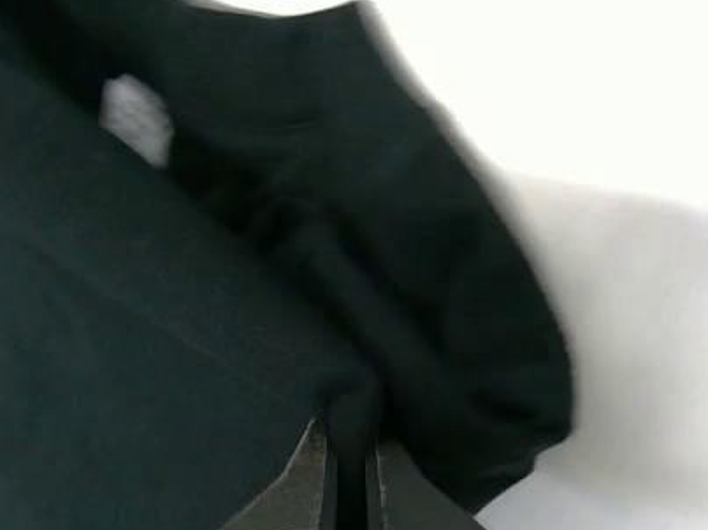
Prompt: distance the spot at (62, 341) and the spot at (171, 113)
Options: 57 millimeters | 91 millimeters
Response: 91 millimeters

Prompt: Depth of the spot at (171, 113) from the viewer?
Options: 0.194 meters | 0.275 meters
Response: 0.194 meters

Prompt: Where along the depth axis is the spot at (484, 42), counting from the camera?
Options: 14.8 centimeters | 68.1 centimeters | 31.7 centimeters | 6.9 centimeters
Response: 14.8 centimeters

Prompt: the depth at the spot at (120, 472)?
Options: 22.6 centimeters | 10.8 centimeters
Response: 22.6 centimeters

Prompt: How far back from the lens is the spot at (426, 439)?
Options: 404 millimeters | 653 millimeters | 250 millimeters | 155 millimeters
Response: 155 millimeters

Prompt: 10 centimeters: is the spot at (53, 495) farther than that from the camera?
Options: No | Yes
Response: Yes

